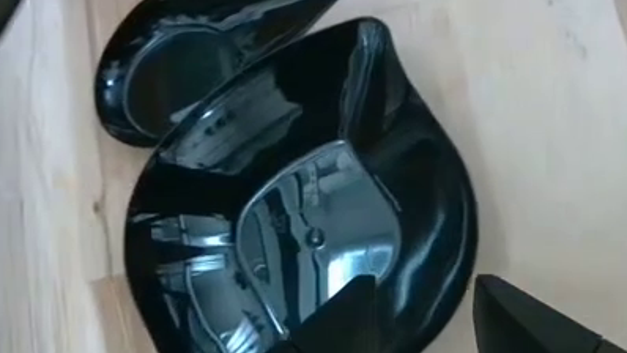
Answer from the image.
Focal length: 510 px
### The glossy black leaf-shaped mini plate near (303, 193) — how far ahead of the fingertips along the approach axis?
Approx. 2.5 cm.

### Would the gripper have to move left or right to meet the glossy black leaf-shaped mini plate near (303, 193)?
Confirmed: left.

